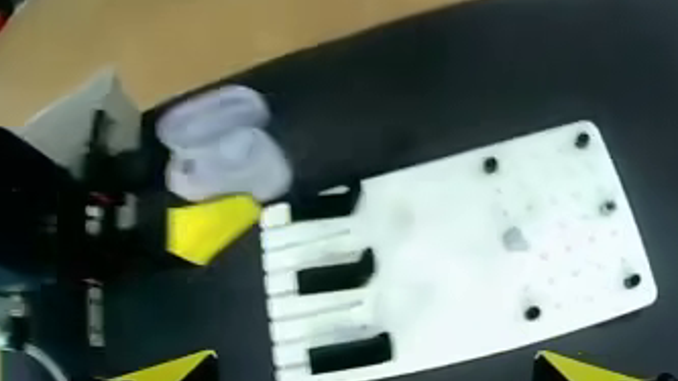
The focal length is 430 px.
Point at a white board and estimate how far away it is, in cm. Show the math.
Location: (477, 245)
Edge pixels: (420, 166), (473, 357)
Apparent span = √((473 − 420)² + (357 − 166)²) = 198 px
Actual span ≈ 15.5 cm
Distance = focal length × actual span / apparent span = 430 × 15.5 / 198 = 33.7 cm
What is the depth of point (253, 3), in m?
1.625
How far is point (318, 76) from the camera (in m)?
0.421
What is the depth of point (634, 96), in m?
0.337
